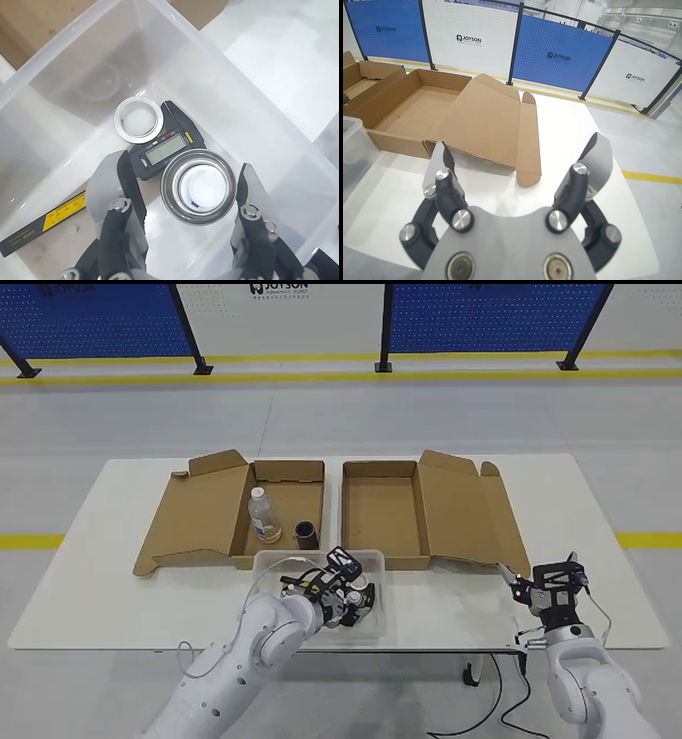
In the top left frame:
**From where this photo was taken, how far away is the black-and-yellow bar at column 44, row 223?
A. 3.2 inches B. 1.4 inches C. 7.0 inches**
C

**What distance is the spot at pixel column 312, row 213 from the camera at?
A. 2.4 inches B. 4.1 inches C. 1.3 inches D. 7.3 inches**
B

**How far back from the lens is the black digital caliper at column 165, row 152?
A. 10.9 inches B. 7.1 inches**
B

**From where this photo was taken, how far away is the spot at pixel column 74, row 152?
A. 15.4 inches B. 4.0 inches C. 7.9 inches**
C

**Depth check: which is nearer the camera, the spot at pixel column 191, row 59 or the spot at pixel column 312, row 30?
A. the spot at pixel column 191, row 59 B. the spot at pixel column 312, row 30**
A

